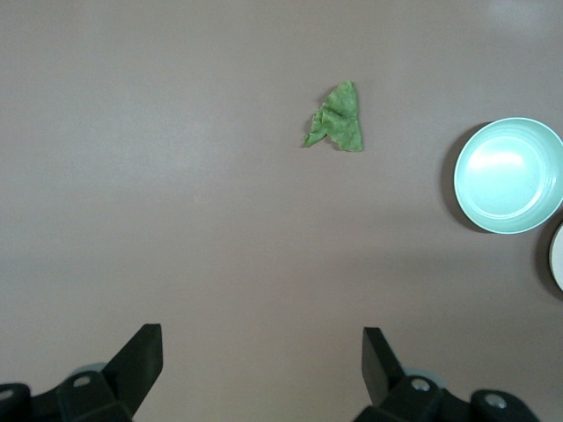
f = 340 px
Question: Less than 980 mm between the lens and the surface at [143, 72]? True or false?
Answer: True

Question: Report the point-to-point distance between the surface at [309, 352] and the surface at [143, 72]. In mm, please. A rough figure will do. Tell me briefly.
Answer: 585 mm or so.

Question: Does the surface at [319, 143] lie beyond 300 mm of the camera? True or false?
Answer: True

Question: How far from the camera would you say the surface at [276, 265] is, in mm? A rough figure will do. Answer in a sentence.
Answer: It's roughly 622 mm from the lens.

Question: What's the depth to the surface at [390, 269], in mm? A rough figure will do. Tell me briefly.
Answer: Roughly 623 mm.

